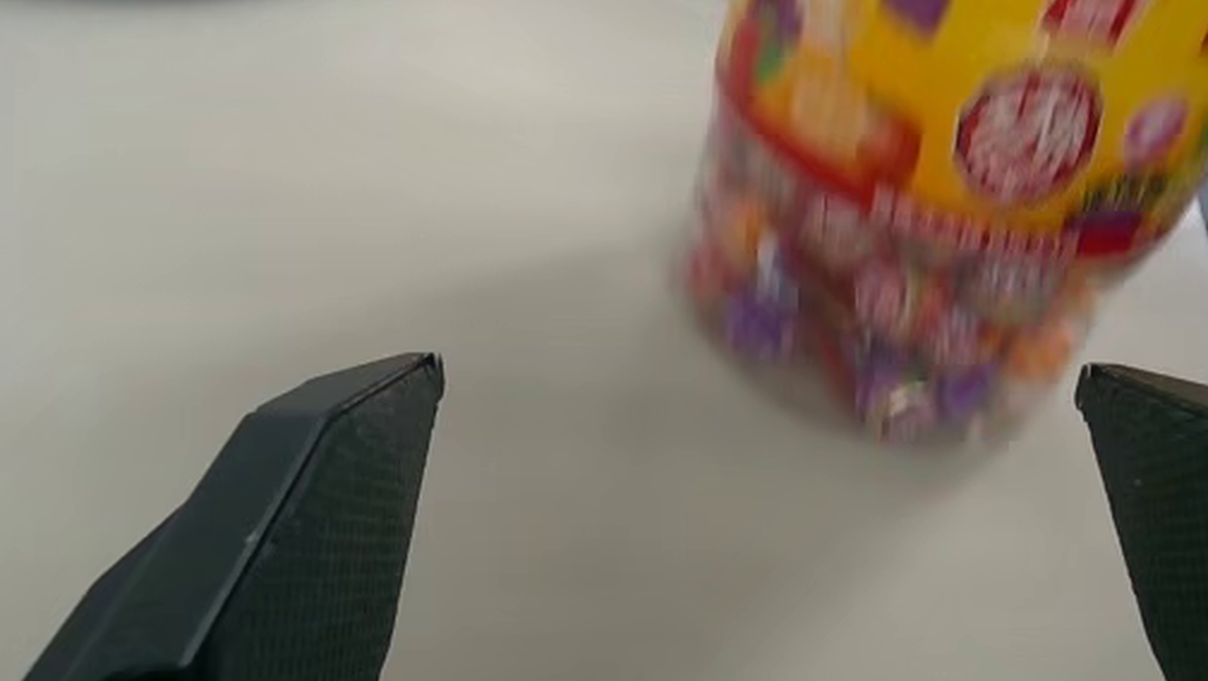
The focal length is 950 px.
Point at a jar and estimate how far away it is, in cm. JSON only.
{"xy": [1019, 3], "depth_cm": 18.4}
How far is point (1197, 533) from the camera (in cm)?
7.9
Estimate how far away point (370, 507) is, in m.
0.080
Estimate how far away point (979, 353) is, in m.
0.243
